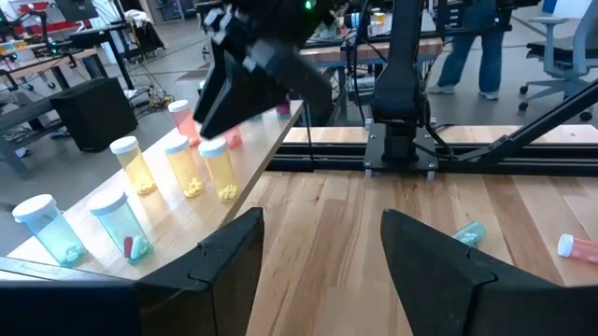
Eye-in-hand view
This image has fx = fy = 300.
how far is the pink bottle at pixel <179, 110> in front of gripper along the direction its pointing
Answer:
About 30cm.
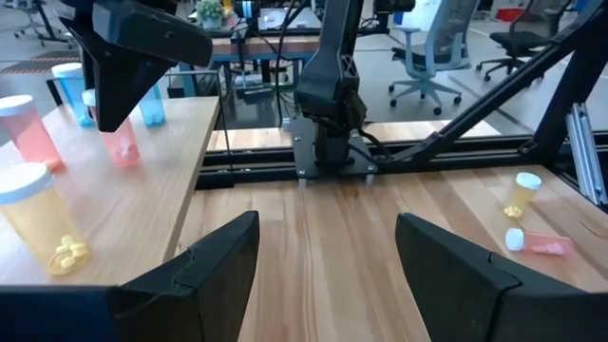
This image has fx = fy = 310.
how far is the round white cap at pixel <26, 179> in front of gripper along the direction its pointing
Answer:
About 4cm.
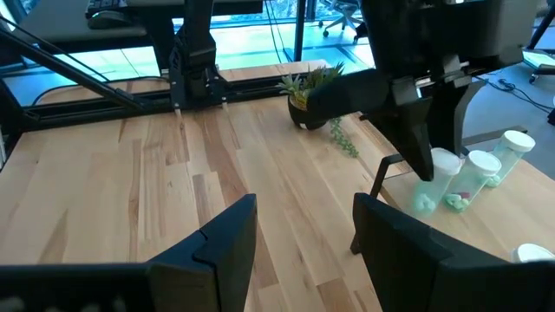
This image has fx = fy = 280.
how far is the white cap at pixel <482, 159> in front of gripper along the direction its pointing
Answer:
About 14cm.
